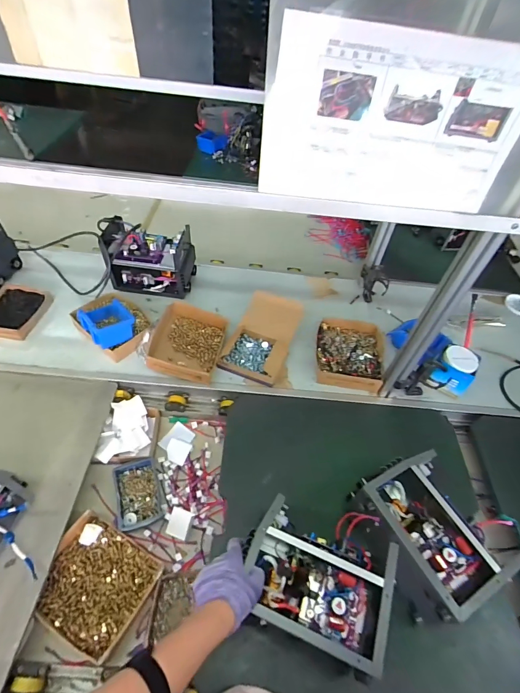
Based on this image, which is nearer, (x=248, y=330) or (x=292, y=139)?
(x=292, y=139)

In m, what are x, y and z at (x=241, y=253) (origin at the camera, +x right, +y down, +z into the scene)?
(-0.079, -0.402, 1.493)

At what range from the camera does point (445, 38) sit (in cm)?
40.6

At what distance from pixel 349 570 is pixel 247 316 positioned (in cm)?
69.9

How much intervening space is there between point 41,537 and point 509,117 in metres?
1.075

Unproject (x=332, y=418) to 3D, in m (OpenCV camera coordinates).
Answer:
(0.198, 0.195, 0.959)

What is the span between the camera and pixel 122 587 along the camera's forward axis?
0.724 meters

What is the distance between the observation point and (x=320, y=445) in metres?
0.930

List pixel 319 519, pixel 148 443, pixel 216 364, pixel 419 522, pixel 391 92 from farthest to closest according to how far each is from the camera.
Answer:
pixel 216 364 > pixel 148 443 > pixel 319 519 > pixel 419 522 > pixel 391 92

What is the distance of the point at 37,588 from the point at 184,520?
11.30 inches

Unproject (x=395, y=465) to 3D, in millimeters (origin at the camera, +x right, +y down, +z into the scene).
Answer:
(278, 243, 720)

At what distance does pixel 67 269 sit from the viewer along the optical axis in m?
1.259

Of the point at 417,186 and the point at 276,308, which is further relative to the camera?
the point at 276,308

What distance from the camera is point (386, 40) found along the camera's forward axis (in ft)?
1.378

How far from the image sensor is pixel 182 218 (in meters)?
1.526

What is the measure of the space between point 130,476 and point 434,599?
674 millimetres

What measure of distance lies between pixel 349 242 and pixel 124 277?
3.550 feet

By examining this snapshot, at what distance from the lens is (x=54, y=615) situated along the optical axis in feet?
2.245

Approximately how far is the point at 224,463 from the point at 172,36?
100.9 centimetres

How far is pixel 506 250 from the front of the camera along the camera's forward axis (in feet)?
6.228

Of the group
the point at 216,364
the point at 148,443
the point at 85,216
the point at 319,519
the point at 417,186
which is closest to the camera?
the point at 417,186

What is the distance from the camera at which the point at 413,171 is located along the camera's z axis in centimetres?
51.7
